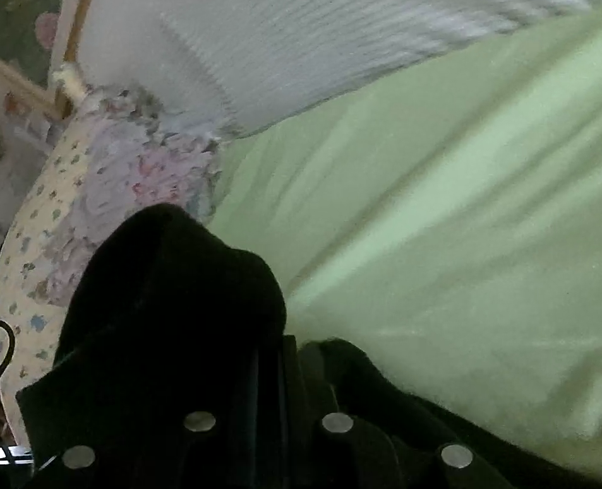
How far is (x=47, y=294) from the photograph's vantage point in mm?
625

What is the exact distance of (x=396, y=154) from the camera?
1.142ft

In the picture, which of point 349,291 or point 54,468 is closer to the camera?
point 54,468

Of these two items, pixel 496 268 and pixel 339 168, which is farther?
pixel 339 168

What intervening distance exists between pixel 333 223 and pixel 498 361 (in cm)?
21.2

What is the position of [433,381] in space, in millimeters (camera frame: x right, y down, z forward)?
(91, 92, 241)

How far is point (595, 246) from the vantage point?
193 mm

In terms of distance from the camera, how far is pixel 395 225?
32.3cm

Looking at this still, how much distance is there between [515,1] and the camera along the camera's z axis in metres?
0.262

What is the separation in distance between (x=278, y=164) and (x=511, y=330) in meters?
0.362

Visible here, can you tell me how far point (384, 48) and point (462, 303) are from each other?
0.914 ft

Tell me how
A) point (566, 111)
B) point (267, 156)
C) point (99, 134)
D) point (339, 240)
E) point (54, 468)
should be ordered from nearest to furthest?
point (54, 468), point (566, 111), point (339, 240), point (267, 156), point (99, 134)

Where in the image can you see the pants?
(172, 310)

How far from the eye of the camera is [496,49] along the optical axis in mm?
290

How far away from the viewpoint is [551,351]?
190mm

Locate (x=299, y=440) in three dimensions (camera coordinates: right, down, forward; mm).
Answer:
(0, 42, 76)

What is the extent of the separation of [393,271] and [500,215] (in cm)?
9.8

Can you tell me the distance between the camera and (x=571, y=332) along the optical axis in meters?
0.186
